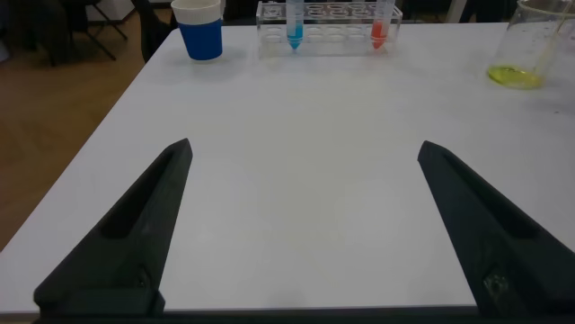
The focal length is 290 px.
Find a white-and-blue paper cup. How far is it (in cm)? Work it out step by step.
Position in the image: (199, 13)
Edges: (180, 30), (220, 29)
Span in pixels = √((220 - 180)² + (30 - 29)²) = 40 px
Physical span ≈ 6.2 cm
Distance = focal length × physical span / span in pixels = 290 × 6.2 / 40 = 45.0 cm
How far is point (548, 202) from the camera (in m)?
0.277
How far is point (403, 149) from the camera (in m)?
0.336
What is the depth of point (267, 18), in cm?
50.6
